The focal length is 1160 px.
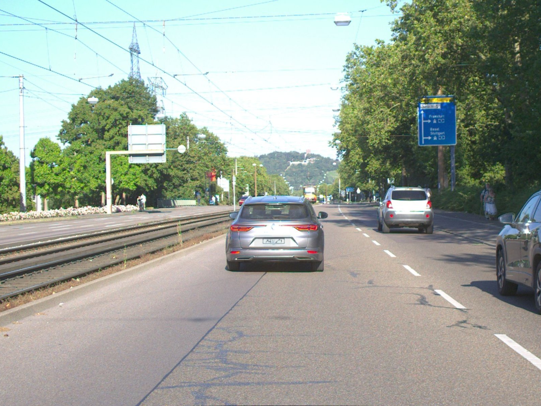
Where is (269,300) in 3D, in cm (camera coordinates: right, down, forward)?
(-1, 137, 1627)

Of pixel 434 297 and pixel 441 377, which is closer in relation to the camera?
pixel 441 377

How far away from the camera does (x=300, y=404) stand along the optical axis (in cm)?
835

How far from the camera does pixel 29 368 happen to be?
984 centimetres

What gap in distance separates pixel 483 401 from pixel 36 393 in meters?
3.36

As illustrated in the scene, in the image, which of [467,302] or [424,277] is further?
[424,277]

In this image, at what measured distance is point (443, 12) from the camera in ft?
180

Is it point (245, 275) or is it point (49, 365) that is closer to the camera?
point (49, 365)

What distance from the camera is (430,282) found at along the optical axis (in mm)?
20231

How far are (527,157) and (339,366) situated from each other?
45.7 m

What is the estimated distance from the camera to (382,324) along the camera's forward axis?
13.6 m

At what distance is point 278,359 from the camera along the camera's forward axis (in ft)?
34.9

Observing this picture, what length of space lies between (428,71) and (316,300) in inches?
1503

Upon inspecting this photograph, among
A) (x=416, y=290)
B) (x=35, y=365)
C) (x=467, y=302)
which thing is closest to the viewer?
(x=35, y=365)

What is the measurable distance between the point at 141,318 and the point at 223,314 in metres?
1.10

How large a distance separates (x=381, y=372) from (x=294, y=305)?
5.88m

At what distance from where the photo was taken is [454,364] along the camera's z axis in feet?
34.1

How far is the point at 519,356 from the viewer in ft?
36.2

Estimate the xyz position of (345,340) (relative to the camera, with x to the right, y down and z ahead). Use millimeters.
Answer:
(777, 1416, 12001)

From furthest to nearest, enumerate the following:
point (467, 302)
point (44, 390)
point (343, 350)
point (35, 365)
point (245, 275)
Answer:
point (245, 275)
point (467, 302)
point (343, 350)
point (35, 365)
point (44, 390)

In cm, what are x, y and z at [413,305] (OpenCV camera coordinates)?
(198, 141, 1603)

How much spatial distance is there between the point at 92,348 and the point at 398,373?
10.0 ft

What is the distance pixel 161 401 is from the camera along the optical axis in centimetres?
835
